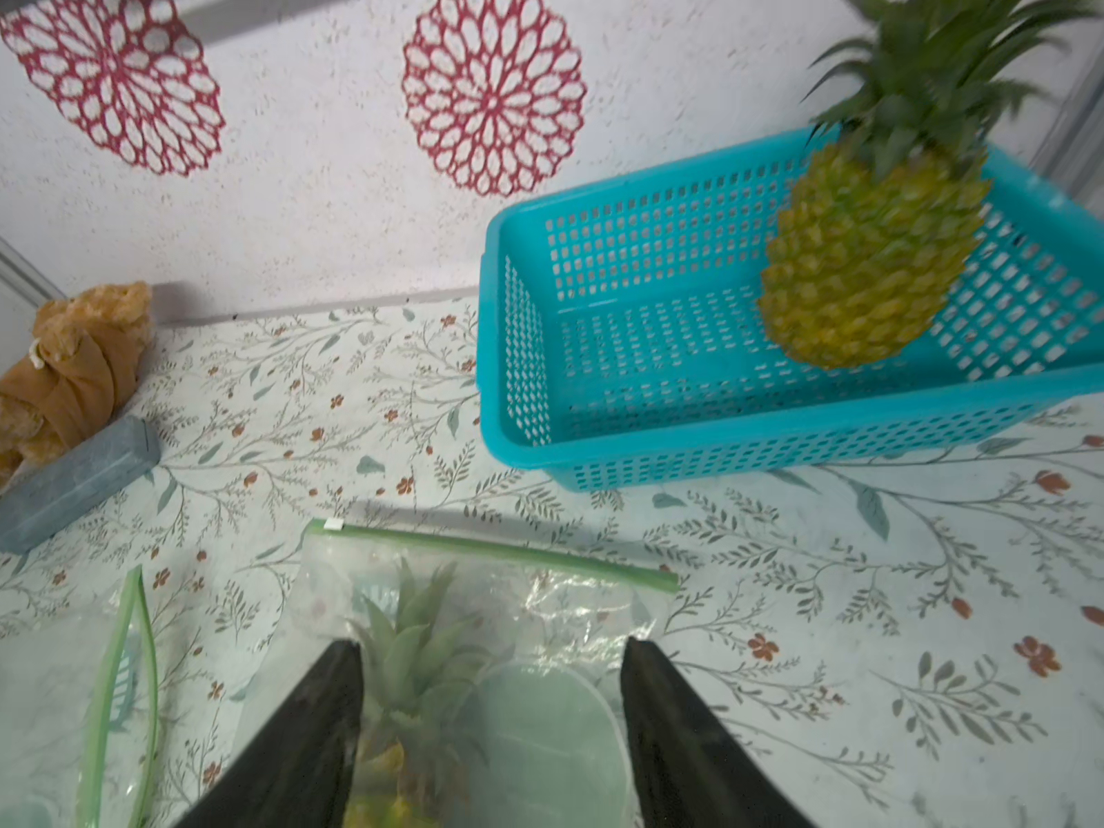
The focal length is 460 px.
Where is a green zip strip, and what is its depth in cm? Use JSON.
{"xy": [652, 579], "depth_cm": 28.9}
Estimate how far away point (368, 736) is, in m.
0.240
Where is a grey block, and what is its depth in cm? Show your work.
Location: (95, 470)
Endpoints: (53, 462), (86, 511)
Apparent span = √((86 - 53)² + (511 - 462)²) = 59 px
Actual span ≈ 6.5 cm
Depth = focal length · actual span / apparent span = 460 · 6.5 / 59 = 50.7 cm
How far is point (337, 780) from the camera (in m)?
0.083
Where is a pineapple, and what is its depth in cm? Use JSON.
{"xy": [873, 245], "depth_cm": 27.8}
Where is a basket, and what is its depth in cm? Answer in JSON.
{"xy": [638, 383], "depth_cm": 40.4}
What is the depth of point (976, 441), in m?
0.302
